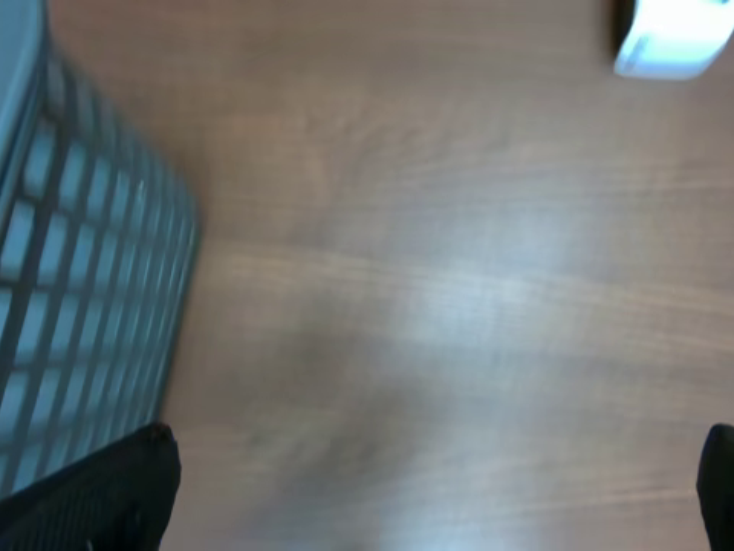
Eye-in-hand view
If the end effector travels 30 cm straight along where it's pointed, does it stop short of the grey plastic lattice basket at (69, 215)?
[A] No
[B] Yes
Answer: A
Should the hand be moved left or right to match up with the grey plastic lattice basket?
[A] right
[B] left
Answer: B
